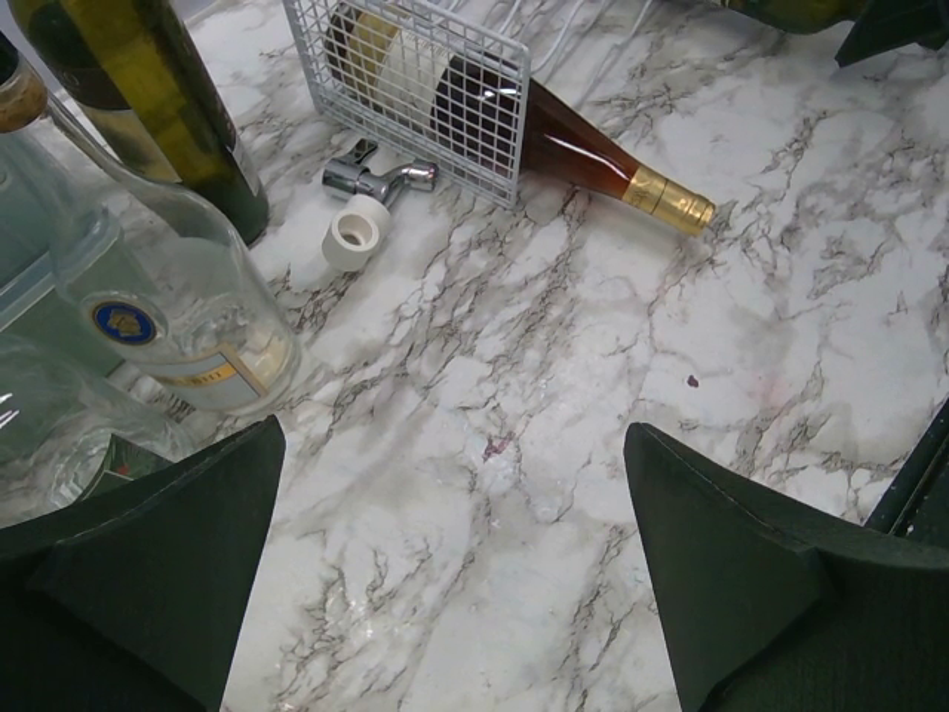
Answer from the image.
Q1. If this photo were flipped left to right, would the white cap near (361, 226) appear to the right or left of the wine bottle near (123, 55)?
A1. left

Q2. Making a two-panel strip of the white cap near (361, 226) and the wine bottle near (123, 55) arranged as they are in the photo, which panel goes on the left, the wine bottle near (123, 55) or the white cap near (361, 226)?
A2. the wine bottle

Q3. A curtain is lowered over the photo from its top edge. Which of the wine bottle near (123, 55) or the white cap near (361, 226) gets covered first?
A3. the wine bottle

